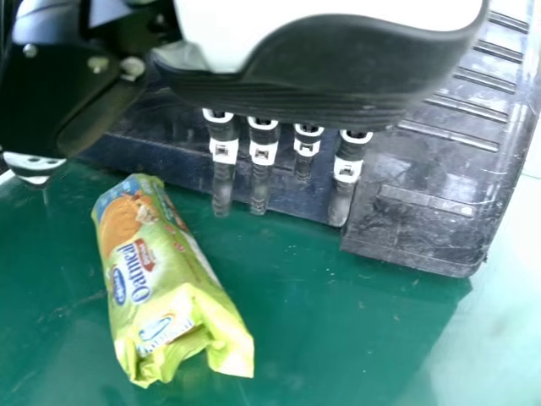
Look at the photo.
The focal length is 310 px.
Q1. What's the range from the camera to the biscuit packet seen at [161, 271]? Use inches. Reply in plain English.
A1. Approximately 5.1 in.

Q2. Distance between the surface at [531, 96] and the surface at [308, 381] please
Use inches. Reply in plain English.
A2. Roughly 8.2 in.

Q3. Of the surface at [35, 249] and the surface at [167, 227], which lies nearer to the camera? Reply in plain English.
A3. The surface at [167, 227] is in front.

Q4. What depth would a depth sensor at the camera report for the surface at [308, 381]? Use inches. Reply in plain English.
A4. Close to 5.6 in.

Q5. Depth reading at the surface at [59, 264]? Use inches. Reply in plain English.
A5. Roughly 7.2 in from the viewpoint.

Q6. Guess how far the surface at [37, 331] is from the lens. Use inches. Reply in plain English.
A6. The surface at [37, 331] sits about 5.2 in away.

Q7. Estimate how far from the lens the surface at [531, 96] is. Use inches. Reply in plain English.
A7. 5.7 in.

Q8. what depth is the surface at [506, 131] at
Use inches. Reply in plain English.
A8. Roughly 6.2 in from the viewpoint.

